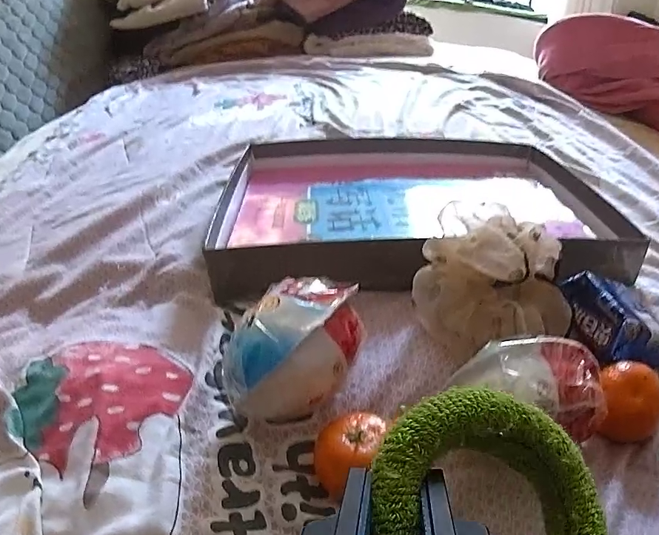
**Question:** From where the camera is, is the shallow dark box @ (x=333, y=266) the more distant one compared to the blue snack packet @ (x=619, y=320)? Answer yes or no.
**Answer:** Yes

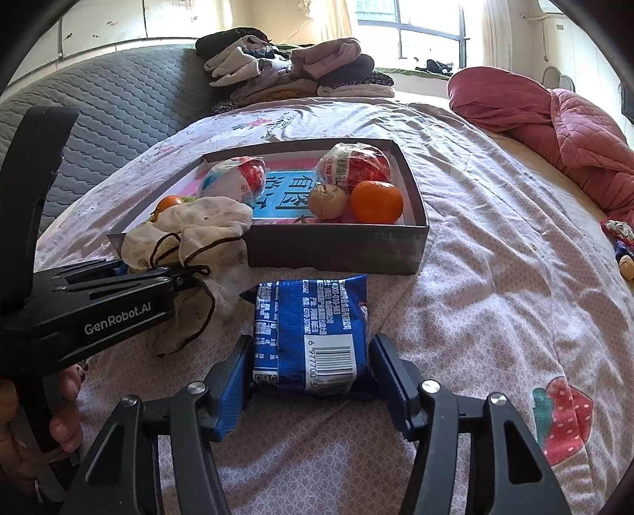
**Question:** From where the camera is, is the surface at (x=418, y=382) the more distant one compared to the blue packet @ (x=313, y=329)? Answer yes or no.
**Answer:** No

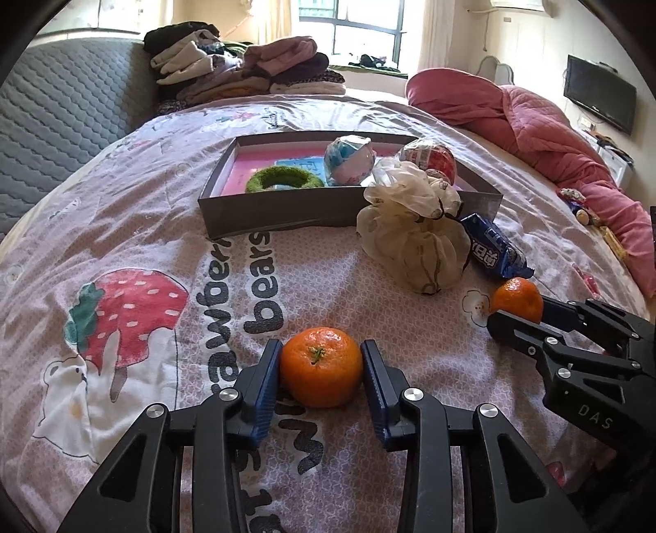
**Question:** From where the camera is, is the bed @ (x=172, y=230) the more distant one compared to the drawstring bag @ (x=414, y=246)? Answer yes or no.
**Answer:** Yes

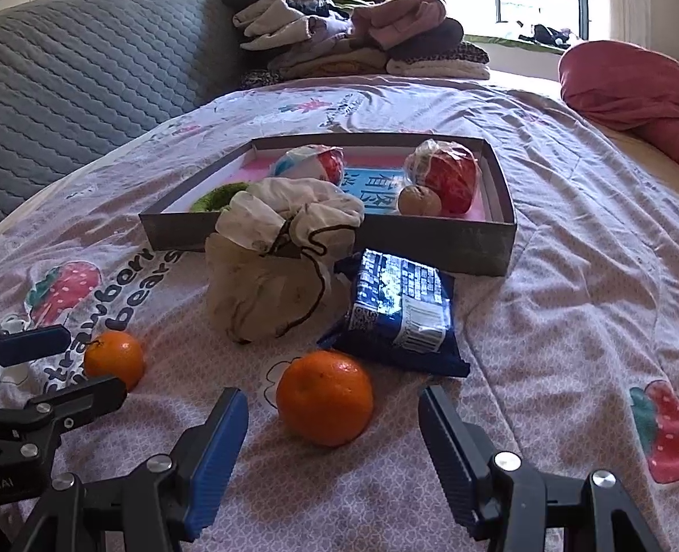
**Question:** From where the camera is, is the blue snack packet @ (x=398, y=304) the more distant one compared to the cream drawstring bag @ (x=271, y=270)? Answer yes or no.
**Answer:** No

